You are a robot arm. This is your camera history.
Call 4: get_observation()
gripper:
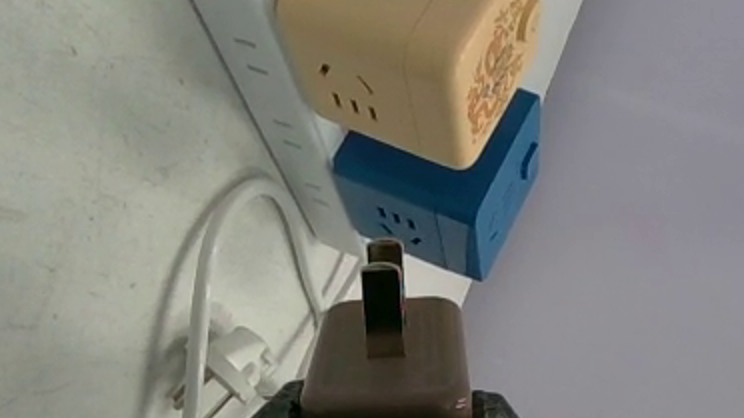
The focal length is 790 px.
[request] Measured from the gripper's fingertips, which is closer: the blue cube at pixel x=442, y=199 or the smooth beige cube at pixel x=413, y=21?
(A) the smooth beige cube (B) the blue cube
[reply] (A)
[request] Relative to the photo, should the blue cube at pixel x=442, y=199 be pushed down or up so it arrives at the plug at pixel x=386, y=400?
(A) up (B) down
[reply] (B)
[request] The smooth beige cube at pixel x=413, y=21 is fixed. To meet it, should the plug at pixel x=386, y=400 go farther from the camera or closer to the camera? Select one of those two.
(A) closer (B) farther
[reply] (B)
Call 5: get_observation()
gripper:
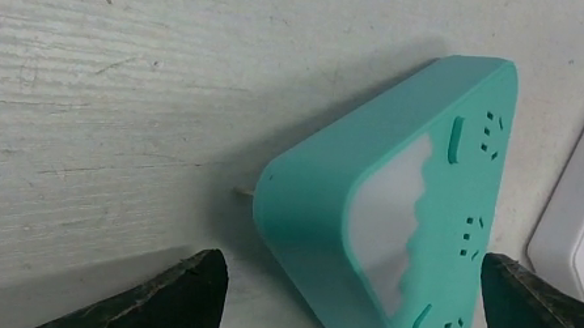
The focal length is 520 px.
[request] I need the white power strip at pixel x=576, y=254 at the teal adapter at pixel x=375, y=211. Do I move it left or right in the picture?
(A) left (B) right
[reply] (A)
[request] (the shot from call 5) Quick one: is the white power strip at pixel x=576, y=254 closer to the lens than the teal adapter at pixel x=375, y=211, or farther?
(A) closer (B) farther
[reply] (B)
